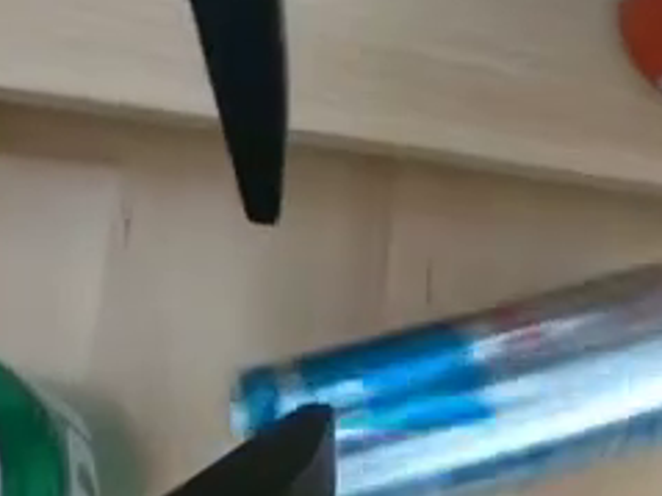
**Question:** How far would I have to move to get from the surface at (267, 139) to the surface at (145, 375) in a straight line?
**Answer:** Straight line: 19.7 centimetres.

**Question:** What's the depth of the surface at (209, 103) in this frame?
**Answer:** 27.7 centimetres, roughly.

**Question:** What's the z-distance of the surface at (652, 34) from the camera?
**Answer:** 25.7 centimetres or so.

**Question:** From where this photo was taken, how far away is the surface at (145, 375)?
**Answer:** Roughly 29.6 centimetres.

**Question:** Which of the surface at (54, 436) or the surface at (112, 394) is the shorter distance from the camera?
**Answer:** the surface at (54, 436)

